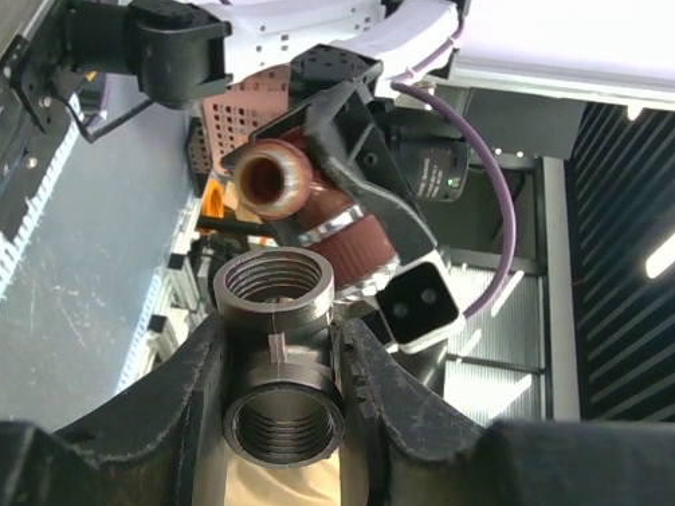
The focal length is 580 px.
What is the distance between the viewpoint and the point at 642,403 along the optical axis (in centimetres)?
328.4

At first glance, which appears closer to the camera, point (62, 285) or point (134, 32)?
point (134, 32)

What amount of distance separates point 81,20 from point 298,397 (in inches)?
19.80

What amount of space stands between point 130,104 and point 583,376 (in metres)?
3.90

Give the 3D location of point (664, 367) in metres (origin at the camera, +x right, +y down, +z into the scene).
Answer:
(1.691, 0.594, 3.141)

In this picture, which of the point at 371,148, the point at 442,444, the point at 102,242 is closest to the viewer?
the point at 442,444

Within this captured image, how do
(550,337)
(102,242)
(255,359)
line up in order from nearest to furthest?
(255,359) → (102,242) → (550,337)

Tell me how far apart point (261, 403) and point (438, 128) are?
0.30 metres

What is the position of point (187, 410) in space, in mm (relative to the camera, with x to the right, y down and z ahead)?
(-22, 23, 84)

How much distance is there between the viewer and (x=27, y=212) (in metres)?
0.50

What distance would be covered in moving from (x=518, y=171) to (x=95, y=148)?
4.53 meters

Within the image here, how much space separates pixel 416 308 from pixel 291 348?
224 mm

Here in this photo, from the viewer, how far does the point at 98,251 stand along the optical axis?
2.158 ft

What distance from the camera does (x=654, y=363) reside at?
323.5 cm

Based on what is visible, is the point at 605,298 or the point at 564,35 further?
the point at 605,298

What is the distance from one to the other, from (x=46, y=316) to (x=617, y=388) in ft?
11.95

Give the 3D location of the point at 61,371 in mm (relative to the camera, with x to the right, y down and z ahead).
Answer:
(-301, 129, 604)

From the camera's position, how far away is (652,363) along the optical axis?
323.5 cm

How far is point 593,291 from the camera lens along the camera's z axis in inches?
158.88

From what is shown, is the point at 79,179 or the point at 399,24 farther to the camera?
the point at 79,179

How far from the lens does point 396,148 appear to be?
381 mm

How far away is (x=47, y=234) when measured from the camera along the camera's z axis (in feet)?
1.76

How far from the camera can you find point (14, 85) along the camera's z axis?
1.480 feet
